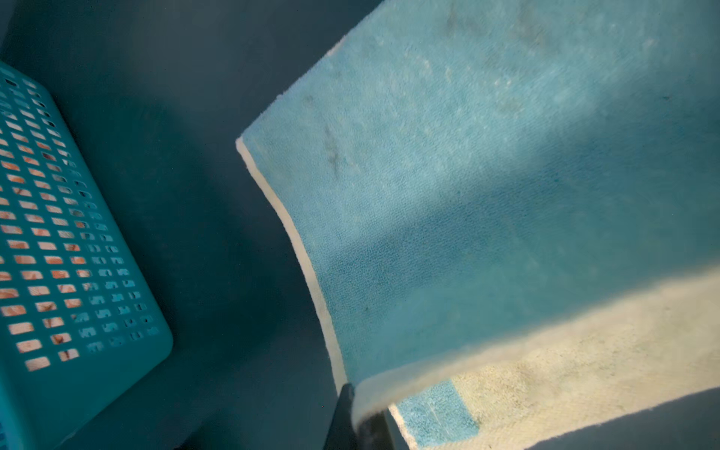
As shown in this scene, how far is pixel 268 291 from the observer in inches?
7.42

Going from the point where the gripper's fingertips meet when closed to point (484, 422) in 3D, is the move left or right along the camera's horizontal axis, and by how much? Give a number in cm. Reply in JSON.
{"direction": "right", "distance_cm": 7.1}

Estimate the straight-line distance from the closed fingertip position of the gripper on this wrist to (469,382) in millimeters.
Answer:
76

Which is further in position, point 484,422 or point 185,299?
point 185,299

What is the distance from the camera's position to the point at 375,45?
147 millimetres

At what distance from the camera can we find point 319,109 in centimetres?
16.2

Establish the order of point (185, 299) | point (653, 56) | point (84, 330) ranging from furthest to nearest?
point (185, 299)
point (84, 330)
point (653, 56)

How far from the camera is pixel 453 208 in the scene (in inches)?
5.33

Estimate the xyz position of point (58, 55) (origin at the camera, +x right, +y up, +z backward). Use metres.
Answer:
(-0.280, 0.169, -0.239)

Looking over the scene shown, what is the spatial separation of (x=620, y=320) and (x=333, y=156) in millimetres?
165

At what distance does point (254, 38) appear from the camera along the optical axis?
17.5 cm

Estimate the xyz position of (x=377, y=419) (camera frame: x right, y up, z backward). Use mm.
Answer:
(6, -47, -73)

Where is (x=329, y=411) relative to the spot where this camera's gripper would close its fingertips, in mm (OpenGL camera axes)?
(-18, -60, -86)

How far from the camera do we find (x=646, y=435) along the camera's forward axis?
126mm

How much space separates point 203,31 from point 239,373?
24.6cm

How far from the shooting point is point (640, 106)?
11.1 centimetres

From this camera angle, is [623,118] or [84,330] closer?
[623,118]

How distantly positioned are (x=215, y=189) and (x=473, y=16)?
0.195 metres

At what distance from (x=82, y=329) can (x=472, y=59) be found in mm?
272

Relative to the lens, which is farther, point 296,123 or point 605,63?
point 296,123

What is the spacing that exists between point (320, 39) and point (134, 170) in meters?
0.192

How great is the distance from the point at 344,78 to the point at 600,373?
0.201 meters

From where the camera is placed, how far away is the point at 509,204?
5.02 inches

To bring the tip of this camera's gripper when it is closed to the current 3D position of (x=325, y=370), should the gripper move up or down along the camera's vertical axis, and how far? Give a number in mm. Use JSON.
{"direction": "down", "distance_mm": 32}

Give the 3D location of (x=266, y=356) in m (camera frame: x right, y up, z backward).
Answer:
(-0.068, -0.080, -0.193)

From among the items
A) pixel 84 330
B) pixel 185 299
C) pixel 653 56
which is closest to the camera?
pixel 653 56

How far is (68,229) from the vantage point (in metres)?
0.184
